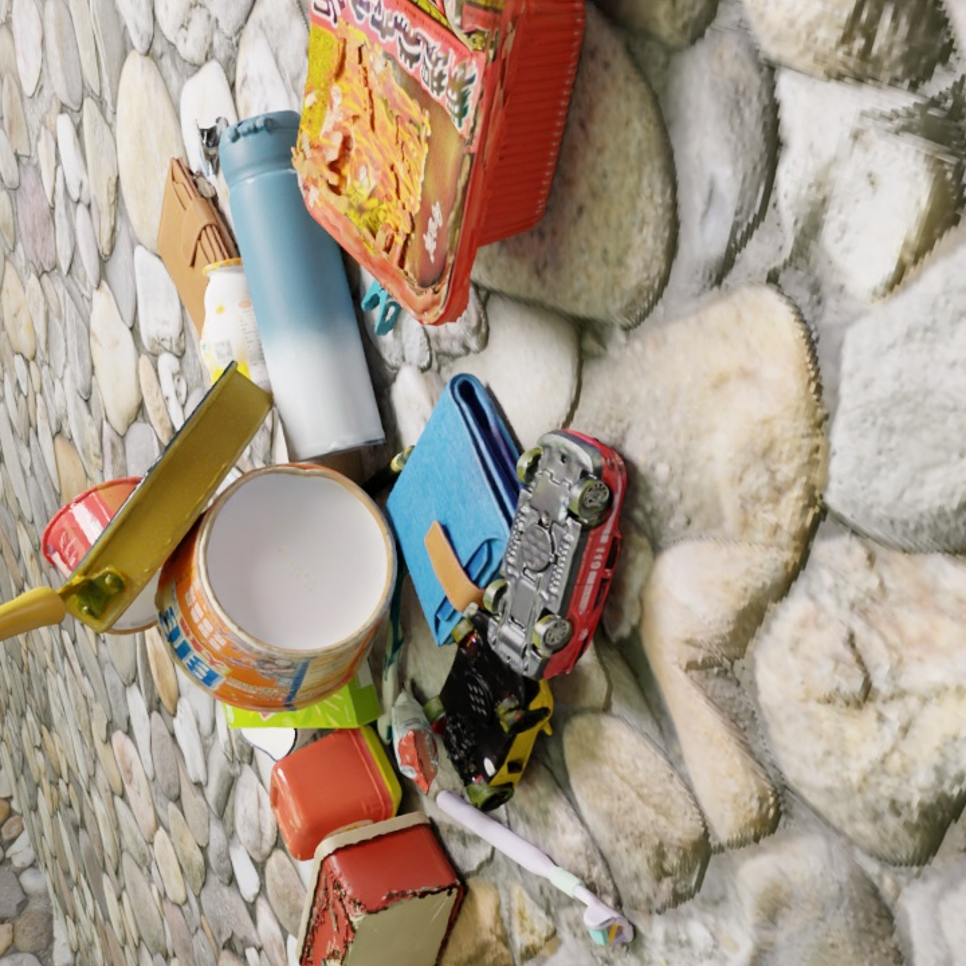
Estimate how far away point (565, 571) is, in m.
0.564
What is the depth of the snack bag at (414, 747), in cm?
78.0
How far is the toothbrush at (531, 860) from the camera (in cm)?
72.1
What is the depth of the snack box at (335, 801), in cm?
88.3
